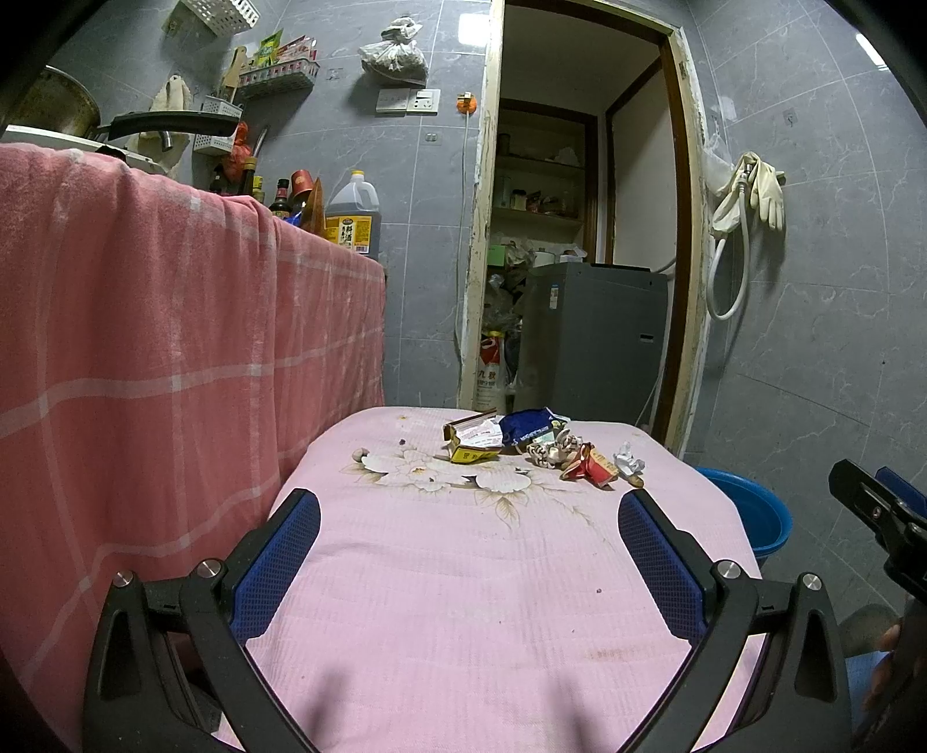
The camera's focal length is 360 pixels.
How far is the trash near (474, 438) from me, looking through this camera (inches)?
15.2 in
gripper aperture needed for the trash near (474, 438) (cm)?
6.2 cm
